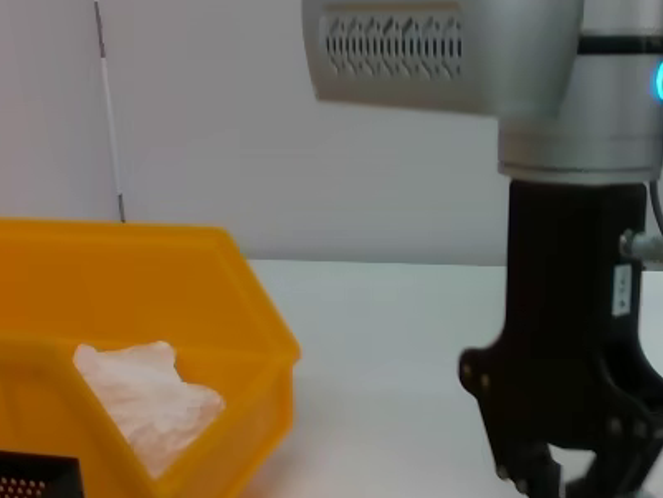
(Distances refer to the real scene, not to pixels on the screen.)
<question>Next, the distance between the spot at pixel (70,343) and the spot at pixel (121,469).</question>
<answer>about 6.4 inches</answer>
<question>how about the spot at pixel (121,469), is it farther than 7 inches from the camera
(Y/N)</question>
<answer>Y</answer>
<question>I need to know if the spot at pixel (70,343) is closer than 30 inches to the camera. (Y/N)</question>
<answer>Y</answer>
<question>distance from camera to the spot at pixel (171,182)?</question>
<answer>about 33.4 inches</answer>
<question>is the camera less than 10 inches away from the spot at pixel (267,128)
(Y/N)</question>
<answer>N</answer>
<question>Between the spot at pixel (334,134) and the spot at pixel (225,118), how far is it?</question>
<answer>about 3.6 inches</answer>
